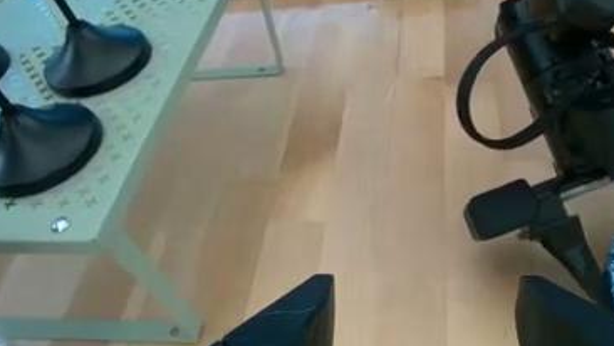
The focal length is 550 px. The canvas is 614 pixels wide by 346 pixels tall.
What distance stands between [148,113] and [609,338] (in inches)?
11.92

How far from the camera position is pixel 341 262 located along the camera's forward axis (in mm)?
398

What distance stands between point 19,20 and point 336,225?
11.55 inches

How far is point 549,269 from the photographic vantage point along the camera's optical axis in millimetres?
355

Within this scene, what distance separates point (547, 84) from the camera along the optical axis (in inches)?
12.10

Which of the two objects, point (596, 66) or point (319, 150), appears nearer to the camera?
point (596, 66)

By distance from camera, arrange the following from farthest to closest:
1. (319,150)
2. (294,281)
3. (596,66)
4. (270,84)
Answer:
(270,84)
(319,150)
(294,281)
(596,66)

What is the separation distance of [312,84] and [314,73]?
0.068ft

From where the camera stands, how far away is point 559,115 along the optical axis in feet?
0.982

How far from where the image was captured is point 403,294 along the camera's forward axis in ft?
1.208

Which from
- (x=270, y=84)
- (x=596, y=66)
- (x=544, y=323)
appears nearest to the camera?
(x=544, y=323)

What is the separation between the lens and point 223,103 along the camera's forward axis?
1.842ft

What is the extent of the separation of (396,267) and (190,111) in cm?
28.4

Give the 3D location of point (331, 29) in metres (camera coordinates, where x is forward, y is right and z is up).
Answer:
(0.614, 0.029, 0.158)

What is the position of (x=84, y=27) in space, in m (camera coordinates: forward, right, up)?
(0.366, -0.138, 0.091)

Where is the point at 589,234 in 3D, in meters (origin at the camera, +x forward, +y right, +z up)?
(0.366, 0.203, -0.044)

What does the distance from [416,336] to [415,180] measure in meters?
0.137

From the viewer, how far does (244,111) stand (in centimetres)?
54.6

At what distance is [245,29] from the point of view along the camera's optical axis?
648 millimetres

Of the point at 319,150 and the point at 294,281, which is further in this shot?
the point at 319,150

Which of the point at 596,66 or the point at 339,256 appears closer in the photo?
the point at 596,66

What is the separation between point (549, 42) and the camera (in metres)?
0.311

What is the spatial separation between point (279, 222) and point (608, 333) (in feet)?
1.219
